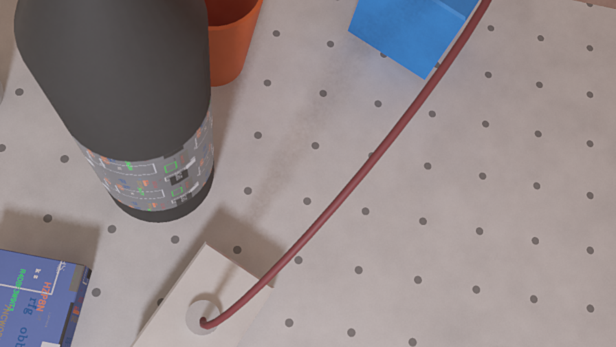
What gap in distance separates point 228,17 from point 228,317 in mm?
259

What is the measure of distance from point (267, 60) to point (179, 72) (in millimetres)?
276

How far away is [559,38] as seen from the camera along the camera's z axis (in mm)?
601

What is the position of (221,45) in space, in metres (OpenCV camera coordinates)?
(-0.064, -0.093, 0.455)

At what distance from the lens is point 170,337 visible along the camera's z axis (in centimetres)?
44.5

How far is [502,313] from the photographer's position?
51.3 centimetres

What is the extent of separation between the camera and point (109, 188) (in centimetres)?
43.2

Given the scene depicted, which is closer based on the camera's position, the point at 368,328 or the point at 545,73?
the point at 368,328

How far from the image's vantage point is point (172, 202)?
1.475ft

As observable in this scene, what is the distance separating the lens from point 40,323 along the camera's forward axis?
43.8 cm

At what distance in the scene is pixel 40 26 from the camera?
0.849ft

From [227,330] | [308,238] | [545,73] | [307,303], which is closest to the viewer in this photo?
[308,238]

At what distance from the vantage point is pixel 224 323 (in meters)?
0.453

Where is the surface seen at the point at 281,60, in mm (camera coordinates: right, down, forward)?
(-24, -100, 555)

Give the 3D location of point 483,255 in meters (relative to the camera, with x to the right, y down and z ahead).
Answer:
(0.148, 0.069, 0.526)

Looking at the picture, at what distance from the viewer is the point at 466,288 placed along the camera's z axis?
515 mm

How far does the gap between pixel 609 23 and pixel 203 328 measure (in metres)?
0.484

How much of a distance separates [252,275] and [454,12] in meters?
0.250

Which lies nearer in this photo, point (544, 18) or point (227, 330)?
point (227, 330)

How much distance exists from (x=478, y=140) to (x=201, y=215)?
25.4 centimetres

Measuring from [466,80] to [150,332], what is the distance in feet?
1.153

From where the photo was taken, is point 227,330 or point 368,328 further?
point 368,328

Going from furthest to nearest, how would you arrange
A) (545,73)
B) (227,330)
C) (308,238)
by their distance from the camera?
1. (545,73)
2. (227,330)
3. (308,238)
